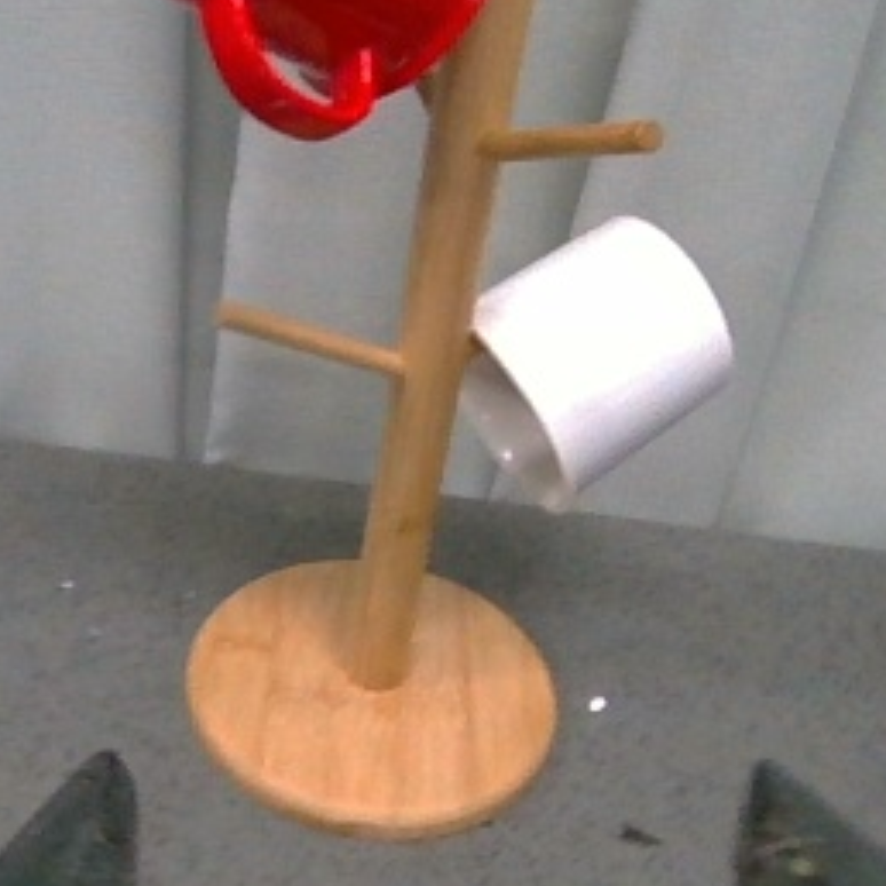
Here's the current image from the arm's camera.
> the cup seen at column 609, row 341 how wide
8.6 cm.
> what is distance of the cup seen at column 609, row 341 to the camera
39.5 cm.
